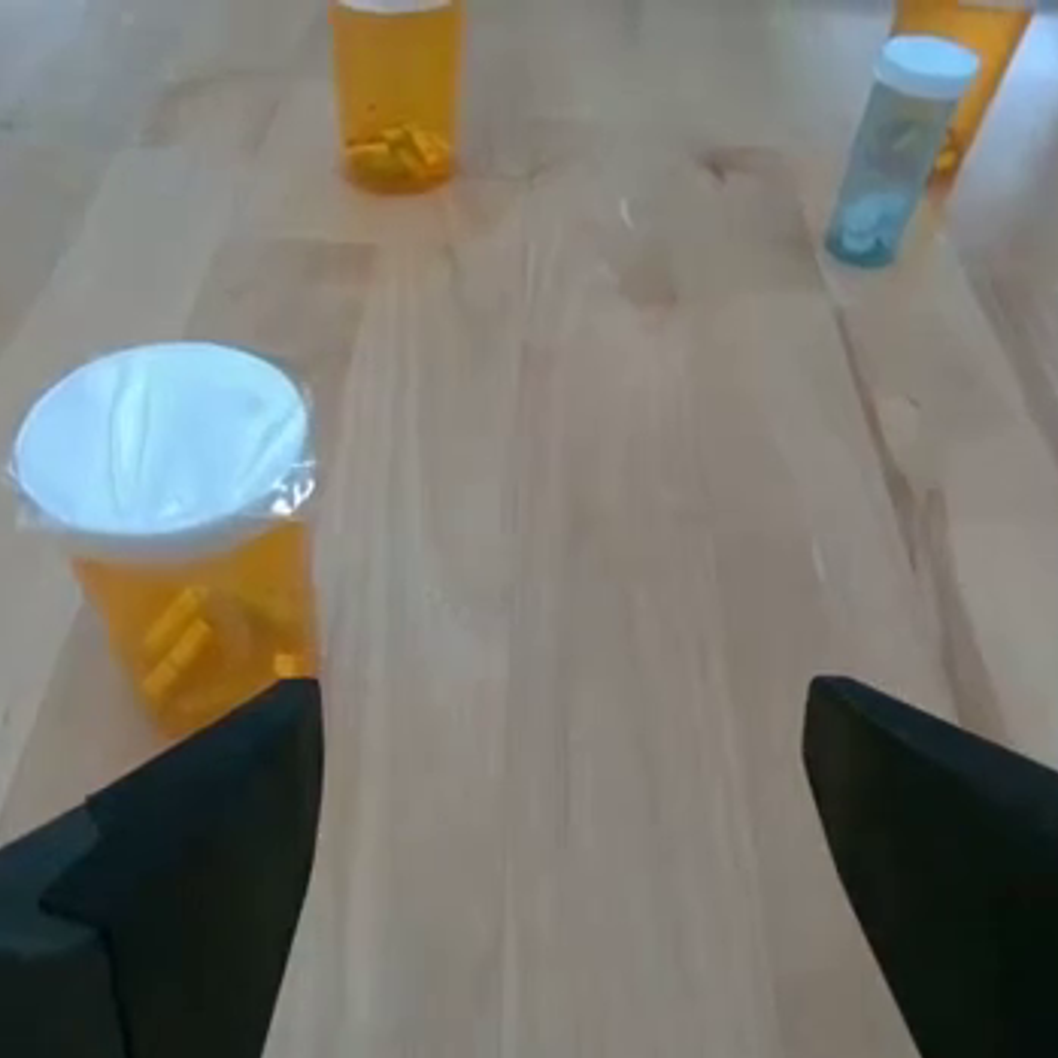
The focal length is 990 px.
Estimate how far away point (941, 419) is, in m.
0.263
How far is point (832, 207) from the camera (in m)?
0.333
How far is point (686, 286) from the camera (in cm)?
29.8
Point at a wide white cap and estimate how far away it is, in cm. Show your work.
Location: (929, 65)
Edge pixels: (877, 68), (977, 68)
Apparent size = 977 - 877 = 100 px
Real size: about 2.6 cm
Distance from the camera = focal length * real size / apparent size = 990 * 2.6 / 100 = 25.7 cm
